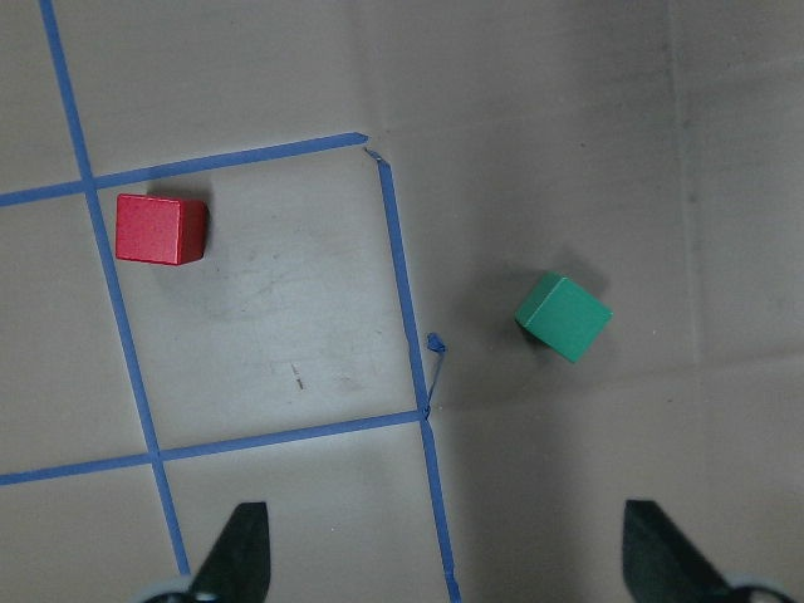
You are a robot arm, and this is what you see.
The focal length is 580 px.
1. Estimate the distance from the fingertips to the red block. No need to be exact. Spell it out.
Thirty-five centimetres
